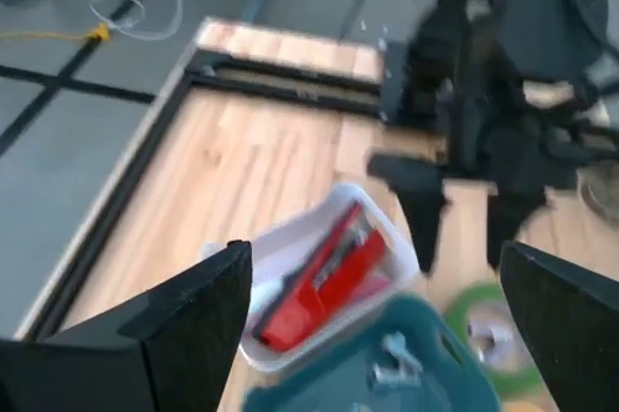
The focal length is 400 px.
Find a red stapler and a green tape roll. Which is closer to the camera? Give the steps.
Red stapler: pixel (320, 286), depth: about 40.4 cm
Green tape roll: pixel (483, 299), depth: about 47.0 cm
Depths: 40.4 < 47.0
Closer: red stapler
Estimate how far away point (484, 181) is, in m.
0.32
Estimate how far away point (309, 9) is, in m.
2.36
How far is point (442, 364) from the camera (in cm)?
40.3
